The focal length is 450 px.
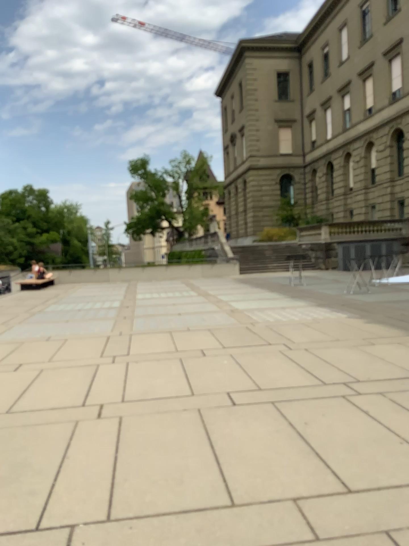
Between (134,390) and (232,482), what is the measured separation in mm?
2209

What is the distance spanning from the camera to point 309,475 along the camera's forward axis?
301cm

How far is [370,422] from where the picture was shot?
3.81 meters

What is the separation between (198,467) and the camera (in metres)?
3.18

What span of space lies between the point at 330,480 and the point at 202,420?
1373 mm

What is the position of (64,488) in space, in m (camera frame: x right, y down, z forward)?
(-0.93, 1.42, 2.96)

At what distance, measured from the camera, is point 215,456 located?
3.33 metres

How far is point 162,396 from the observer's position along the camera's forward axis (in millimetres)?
4711

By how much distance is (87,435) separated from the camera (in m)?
3.83

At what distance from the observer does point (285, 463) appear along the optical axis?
10.5 feet

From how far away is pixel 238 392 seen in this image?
469cm

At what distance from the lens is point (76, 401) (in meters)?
4.74

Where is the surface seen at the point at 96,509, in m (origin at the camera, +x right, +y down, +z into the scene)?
(-0.66, 1.43, 2.72)

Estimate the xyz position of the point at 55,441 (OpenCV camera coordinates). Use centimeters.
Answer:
(-124, 140, 372)
